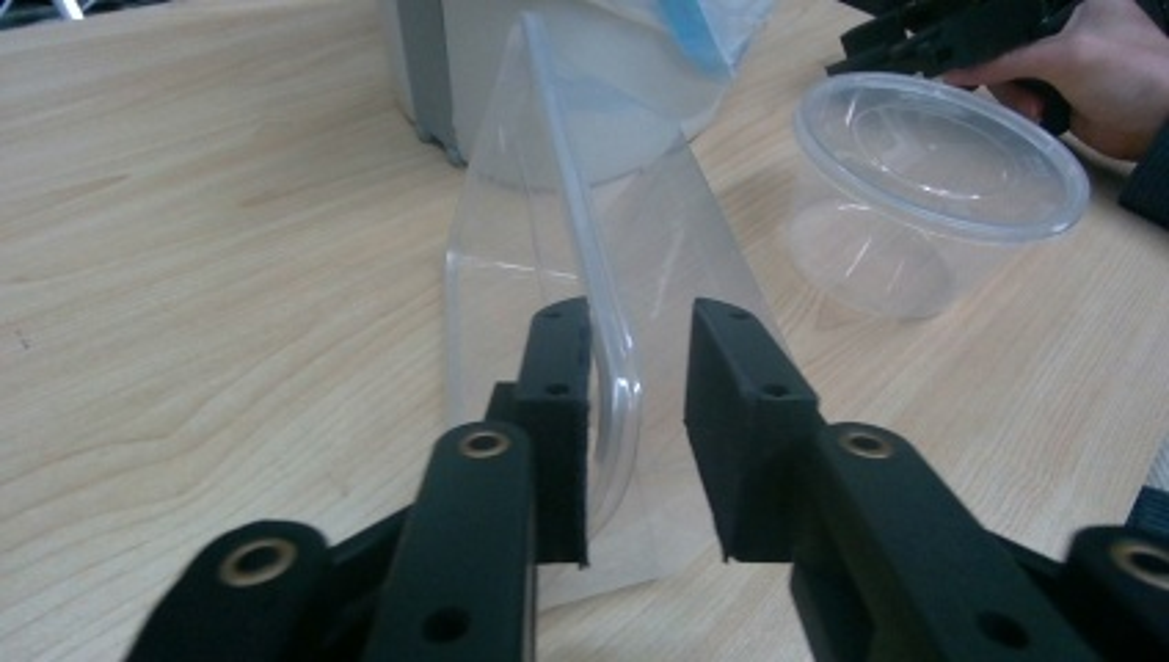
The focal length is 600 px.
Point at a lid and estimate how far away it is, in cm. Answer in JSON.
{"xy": [919, 144], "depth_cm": 26.8}
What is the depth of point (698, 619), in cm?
18.2
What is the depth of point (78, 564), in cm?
17.7
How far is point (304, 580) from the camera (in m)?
0.053
